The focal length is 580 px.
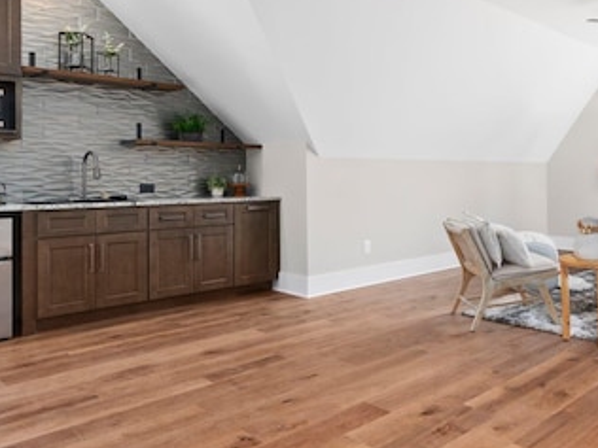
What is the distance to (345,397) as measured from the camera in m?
2.98

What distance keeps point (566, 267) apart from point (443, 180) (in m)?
3.09

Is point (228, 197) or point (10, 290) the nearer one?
point (10, 290)

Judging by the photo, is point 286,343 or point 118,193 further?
point 118,193

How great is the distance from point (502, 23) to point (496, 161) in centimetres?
237

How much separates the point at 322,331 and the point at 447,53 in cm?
291

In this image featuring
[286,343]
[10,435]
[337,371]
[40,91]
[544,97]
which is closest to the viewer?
[10,435]

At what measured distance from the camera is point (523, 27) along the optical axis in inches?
218

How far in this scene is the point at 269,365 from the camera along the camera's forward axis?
3.54 metres

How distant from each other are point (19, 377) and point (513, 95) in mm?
5401

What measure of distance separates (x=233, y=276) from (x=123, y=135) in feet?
5.27

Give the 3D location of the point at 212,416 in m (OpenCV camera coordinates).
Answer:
(-0.37, 0.89, 2.88)

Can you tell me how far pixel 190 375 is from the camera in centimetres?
347

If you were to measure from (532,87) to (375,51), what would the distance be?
8.64ft

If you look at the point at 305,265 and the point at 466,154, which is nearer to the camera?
the point at 305,265

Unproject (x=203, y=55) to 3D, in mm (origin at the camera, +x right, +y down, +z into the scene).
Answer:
(-774, -1435, 5018)

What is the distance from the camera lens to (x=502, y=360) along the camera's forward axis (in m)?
3.36

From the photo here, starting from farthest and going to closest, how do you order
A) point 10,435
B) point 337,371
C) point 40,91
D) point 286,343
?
point 40,91
point 286,343
point 337,371
point 10,435

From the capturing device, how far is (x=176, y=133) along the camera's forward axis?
568 cm

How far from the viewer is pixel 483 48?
18.0 ft

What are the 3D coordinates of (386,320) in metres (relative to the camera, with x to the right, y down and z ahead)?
(0.69, 0.73, 4.43)

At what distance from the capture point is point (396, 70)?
515 cm

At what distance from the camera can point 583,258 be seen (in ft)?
11.8
